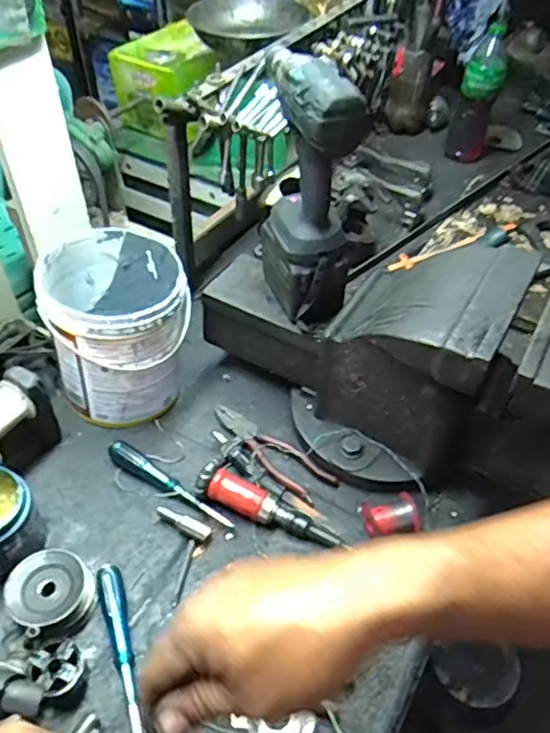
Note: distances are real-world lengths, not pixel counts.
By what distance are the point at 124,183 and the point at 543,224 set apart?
3.291 feet

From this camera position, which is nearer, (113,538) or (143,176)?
(113,538)

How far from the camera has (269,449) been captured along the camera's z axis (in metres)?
0.802

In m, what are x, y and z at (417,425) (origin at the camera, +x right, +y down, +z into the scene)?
(0.172, 0.071, 0.722)

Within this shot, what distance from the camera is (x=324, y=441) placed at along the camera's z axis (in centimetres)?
76.7

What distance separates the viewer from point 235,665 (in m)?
0.291

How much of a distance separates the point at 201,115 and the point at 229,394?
37.5 cm

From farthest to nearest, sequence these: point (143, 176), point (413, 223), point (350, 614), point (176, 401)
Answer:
point (143, 176), point (413, 223), point (176, 401), point (350, 614)

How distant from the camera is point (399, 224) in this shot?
1118 millimetres

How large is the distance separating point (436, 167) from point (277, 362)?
70.3 centimetres

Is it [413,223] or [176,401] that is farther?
[413,223]

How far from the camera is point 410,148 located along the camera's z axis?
1.279 metres

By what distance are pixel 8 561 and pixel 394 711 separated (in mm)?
437

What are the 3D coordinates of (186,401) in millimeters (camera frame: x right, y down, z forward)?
(-126, 50, 859)

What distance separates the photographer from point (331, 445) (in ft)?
2.510

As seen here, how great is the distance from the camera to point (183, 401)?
2.814 feet

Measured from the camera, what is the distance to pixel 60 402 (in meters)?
0.846

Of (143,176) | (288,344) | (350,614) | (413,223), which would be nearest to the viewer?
(350,614)

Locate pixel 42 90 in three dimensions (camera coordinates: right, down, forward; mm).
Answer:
(-289, -344, 756)

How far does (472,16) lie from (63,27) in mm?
1171

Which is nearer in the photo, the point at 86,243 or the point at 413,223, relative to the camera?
the point at 86,243

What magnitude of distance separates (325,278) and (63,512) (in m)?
0.426

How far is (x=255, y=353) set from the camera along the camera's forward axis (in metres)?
0.825
